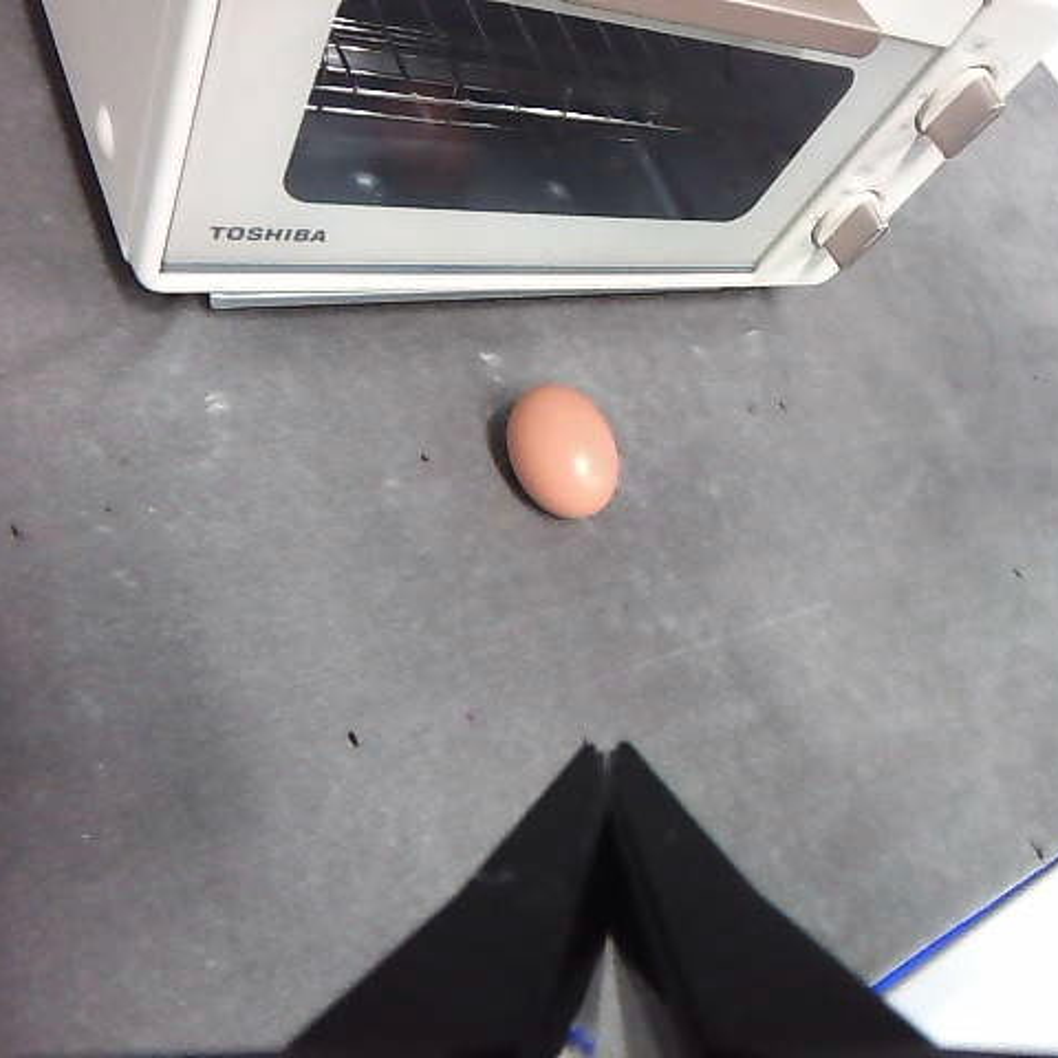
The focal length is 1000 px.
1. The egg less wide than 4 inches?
Yes
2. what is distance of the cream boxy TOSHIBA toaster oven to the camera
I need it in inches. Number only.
12.7
